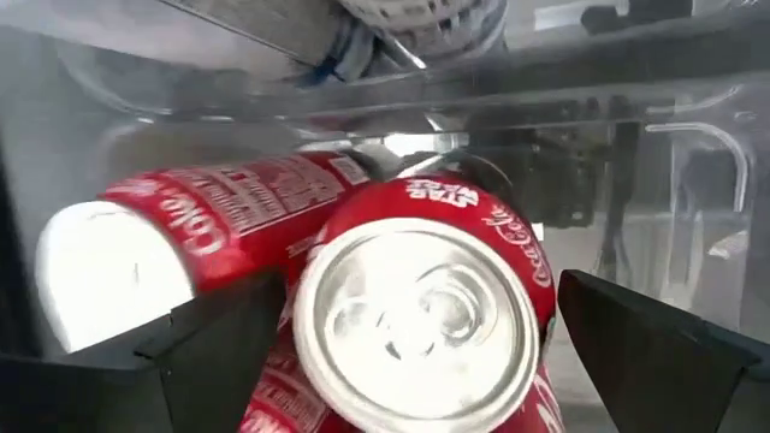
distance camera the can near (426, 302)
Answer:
I'd estimate 0.09 meters.
